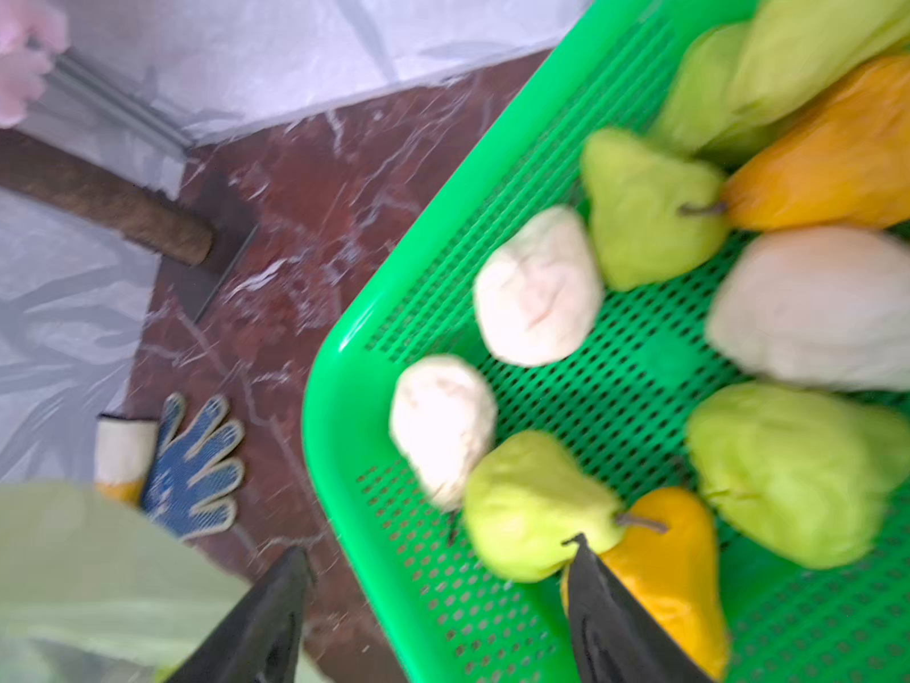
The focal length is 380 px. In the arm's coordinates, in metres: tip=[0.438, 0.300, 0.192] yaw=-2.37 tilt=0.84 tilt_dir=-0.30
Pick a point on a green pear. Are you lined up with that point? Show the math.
Green pear: at (532, 503)
Spot straight below the gripper: (540, 508)
Offset right in the image: about -0.004 m
Offset up in the image: about 0.001 m
Image right, in the arm's axes = (cos(yaw), sin(yaw)) = (cos(-2.37), sin(-2.37)) = (-0.717, -0.697)
Image up, in the arm's axes = (-sin(yaw), cos(yaw)) = (0.697, -0.717)
Move = offset right * image right + offset up * image up = -0.004 * (-0.717, -0.697) + 0.001 * (0.697, -0.717) = (0.004, 0.002) m
New position = tip + move = (0.438, 0.300) + (0.004, 0.002) = (0.442, 0.302) m
Length of the move = sqrt(0.004^2 + 0.002^2) = 0.004 m
Lined up (within 0.02 m)? 0.004 < 0.02, so yes
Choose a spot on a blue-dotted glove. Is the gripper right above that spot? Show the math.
Blue-dotted glove: at (190, 482)
Spot straight below the gripper: (540, 508)
Offset right in the image: about -0.384 m
Offset up in the image: about -0.009 m (measured parallel to the ground, though from here the point appears above the landing spot)
Image right, in the arm's axes = (cos(yaw), sin(yaw)) = (cos(-2.37), sin(-2.37)) = (-0.717, -0.697)
Image up, in the arm's axes = (-sin(yaw), cos(yaw)) = (0.697, -0.717)
Move = offset right * image right + offset up * image up = -0.384 * (-0.717, -0.697) + (-0.009) * (0.697, -0.717) = (0.269, 0.274) m
New position = tip + move = (0.438, 0.300) + (0.269, 0.274) = (0.707, 0.574) m
Length of the move = sqrt(0.269^2 + 0.274^2) = 0.384 m
Lined up (within 0.02 m)? 0.384 >= 0.02, so no
